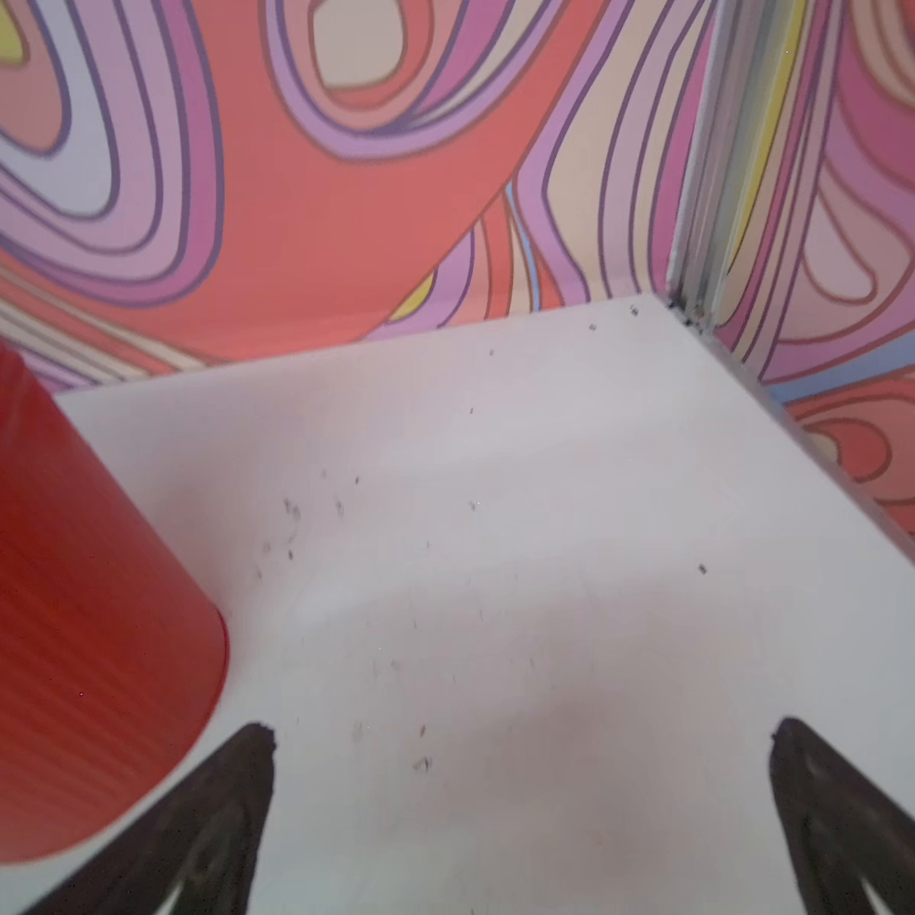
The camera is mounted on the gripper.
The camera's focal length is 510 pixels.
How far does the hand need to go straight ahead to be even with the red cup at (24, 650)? About 38 mm along the axis.
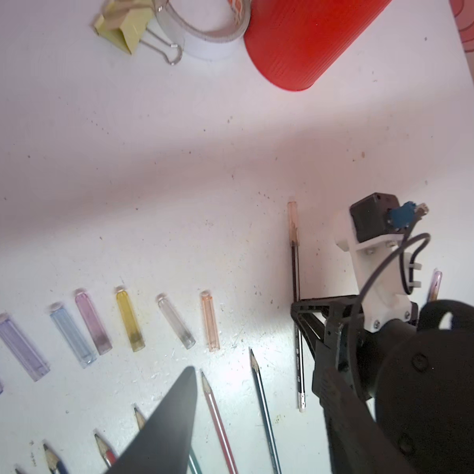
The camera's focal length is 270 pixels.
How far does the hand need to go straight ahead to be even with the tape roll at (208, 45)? About 239 mm along the axis.
